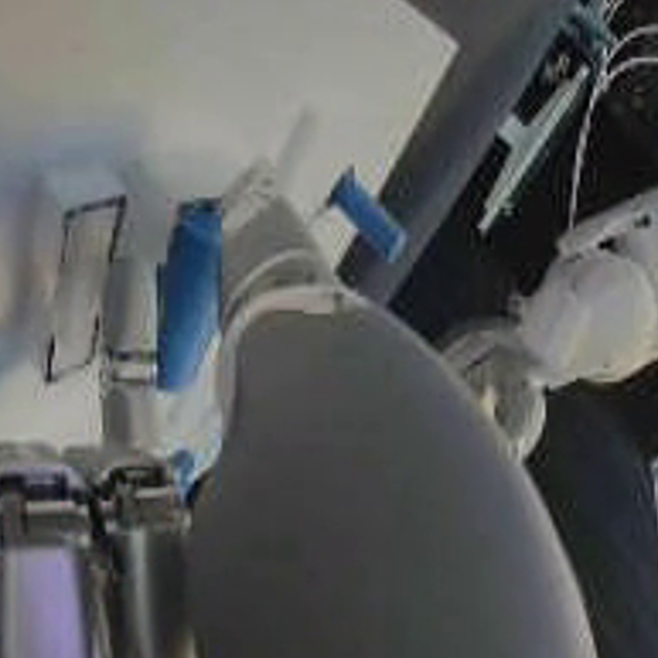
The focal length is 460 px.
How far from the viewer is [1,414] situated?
131mm

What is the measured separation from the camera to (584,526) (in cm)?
180.8

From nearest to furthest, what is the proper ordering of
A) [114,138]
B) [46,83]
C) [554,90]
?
[46,83] → [114,138] → [554,90]

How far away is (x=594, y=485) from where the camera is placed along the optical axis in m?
1.993

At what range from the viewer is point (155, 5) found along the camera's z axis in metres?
0.102

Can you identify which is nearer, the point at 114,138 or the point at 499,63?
the point at 114,138

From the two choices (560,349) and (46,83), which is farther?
(560,349)

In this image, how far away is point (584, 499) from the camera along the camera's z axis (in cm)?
189.7

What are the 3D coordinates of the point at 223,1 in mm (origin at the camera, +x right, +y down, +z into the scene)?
(-27, -77, 120)

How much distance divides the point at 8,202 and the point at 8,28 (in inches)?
1.45

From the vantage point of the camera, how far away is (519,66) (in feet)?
1.729

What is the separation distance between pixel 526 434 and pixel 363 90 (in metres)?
0.274

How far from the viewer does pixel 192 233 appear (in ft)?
0.432

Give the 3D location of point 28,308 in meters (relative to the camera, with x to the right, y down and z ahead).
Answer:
(-0.091, -0.007, 0.120)

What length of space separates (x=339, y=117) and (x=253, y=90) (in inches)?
2.88

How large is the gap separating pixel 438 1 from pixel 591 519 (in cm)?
212.0

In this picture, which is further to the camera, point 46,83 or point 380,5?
point 380,5

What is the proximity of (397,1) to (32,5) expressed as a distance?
6.79 inches

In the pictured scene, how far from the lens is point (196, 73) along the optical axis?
0.420ft

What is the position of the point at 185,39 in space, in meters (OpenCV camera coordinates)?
(-0.037, -0.066, 0.116)

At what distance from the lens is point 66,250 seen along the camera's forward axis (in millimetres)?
105

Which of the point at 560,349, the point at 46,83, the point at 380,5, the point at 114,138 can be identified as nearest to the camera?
the point at 46,83

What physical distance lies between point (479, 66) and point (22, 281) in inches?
15.23
